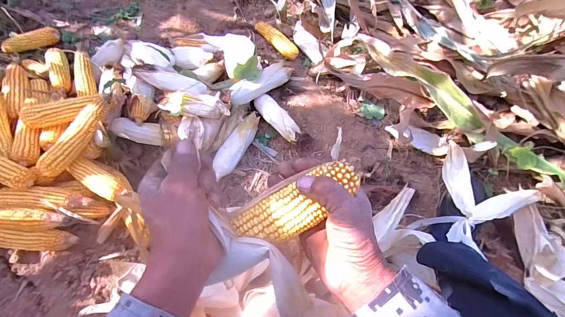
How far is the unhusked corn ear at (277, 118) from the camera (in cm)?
87.2
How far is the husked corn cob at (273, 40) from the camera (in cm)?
102.4
